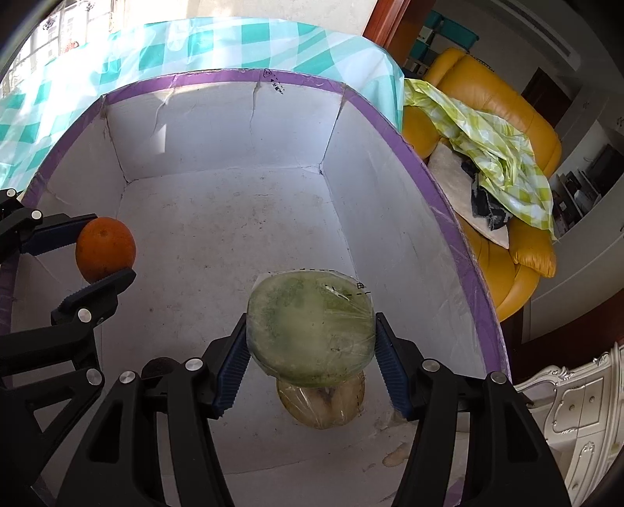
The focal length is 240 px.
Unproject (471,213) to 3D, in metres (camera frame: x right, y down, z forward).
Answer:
(0.544, -0.155, 0.691)

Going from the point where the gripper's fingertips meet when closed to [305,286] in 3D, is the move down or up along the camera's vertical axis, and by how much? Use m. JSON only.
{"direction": "up", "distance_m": 0.023}

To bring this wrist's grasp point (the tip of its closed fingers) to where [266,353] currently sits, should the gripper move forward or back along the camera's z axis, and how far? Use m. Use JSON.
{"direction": "back", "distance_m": 0.039}

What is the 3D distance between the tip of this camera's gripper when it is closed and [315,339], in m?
0.033

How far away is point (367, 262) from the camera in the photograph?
0.209m

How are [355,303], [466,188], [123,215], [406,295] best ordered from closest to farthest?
[355,303]
[406,295]
[123,215]
[466,188]

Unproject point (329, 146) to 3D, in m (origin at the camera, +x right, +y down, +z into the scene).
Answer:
(0.018, -0.125, 0.248)

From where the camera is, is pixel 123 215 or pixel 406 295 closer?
pixel 406 295

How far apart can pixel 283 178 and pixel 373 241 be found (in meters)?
0.127

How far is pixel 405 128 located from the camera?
674 mm

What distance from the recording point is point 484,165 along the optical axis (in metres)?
0.649

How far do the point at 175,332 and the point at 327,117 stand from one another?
24.4cm

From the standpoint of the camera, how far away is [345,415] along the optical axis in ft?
0.436

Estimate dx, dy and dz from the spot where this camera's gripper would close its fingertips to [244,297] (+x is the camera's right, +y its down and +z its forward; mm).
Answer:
(-57, -5, 60)

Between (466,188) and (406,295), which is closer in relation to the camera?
(406,295)

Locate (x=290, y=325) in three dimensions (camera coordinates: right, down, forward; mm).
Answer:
(-10, 28, 100)

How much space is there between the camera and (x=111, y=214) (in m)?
0.176

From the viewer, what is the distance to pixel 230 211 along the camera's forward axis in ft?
0.733

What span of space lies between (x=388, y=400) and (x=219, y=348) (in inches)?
6.33

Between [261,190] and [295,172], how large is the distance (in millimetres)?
49

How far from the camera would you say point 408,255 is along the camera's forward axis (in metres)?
0.160

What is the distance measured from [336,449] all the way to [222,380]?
143 millimetres

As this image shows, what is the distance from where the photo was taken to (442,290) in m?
0.131

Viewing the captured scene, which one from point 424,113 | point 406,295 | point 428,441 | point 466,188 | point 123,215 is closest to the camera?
point 428,441

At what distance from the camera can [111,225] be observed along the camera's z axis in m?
0.099

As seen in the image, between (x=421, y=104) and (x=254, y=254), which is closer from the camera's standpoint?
(x=254, y=254)

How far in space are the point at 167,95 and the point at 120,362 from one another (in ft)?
0.769
